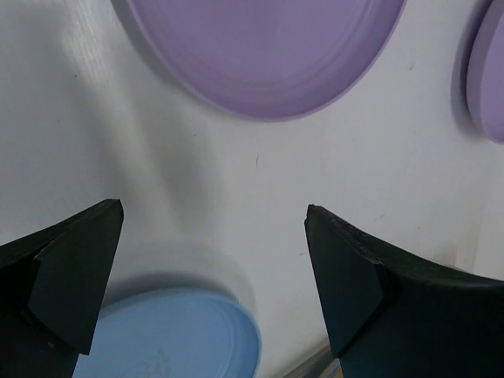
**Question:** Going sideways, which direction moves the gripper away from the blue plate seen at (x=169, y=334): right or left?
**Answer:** right

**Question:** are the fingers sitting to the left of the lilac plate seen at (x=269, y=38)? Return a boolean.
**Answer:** true

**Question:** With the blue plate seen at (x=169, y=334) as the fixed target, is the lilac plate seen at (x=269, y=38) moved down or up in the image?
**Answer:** down

